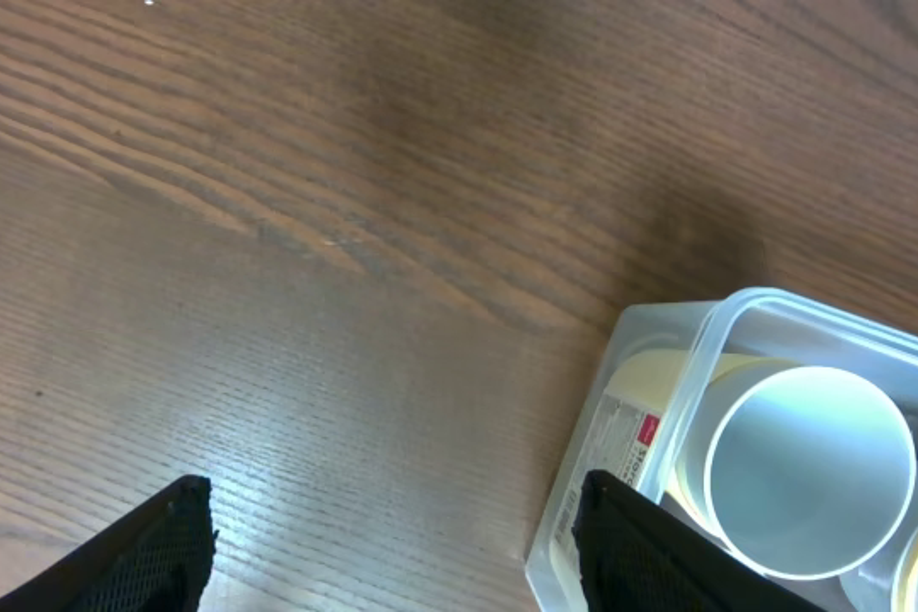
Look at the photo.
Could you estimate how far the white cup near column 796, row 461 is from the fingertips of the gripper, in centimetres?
22.4 centimetres
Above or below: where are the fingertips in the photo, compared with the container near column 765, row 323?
below
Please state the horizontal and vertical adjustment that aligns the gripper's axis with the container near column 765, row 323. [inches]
5.9 inches right, 1.1 inches down
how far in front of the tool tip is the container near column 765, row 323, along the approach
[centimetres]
11.8 centimetres
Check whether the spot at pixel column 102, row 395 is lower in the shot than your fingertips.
no
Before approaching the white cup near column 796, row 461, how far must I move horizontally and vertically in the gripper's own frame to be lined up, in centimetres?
17.5 centimetres right, 8.8 centimetres down
